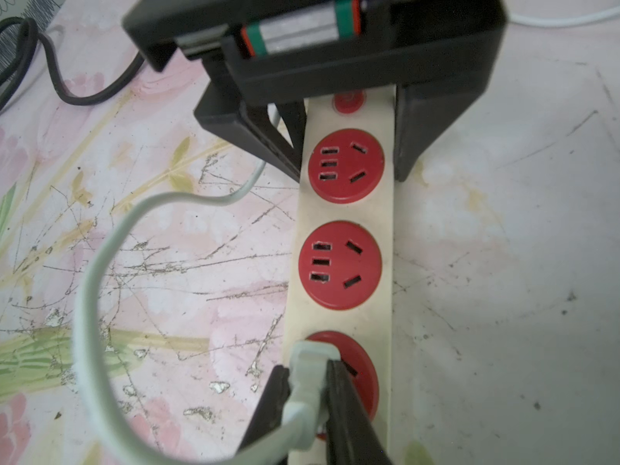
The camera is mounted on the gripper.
shallower of the power strip located at (342, 210) and the white plug located at (313, 359): white plug
estimated depth of the surface at (65, 269) (centimetres): 21.7
depth diff the surface at (146, 283) - the surface at (341, 78) (centimetres): 11.6
est. distance the surface at (146, 283) to the power strip located at (342, 210) (centimetres): 15.6
